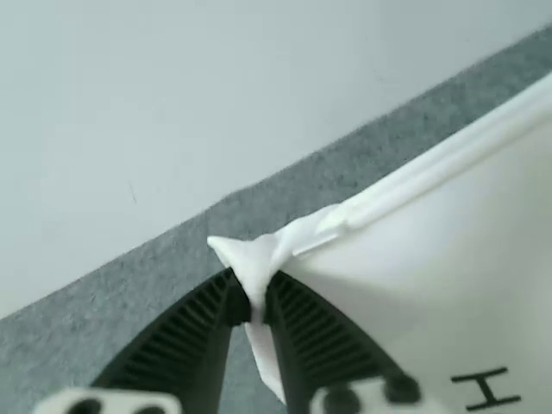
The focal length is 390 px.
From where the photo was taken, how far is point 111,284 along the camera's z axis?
0.379m

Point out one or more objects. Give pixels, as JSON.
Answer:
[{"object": "white shirt", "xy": [432, 259]}]

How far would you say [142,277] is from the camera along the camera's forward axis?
36.4 centimetres

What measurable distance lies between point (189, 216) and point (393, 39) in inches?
9.24

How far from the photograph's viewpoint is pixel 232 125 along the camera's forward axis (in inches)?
12.48

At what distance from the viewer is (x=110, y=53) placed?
0.256m

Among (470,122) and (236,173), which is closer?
(470,122)

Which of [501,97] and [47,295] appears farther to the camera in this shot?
[47,295]

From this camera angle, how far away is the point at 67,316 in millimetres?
384

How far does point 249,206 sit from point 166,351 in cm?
25.9

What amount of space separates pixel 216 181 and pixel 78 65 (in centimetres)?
14.2

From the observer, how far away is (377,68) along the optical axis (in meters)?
0.307

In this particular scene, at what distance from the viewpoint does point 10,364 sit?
15.16 inches

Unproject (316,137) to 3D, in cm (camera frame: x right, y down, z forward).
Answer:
(3.7, -6.1, 33.7)

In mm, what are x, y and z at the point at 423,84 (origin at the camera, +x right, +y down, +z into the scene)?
(122, -100, 317)

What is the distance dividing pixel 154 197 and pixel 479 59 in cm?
29.5

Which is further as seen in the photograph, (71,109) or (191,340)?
(71,109)

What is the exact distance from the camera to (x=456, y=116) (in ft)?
0.960
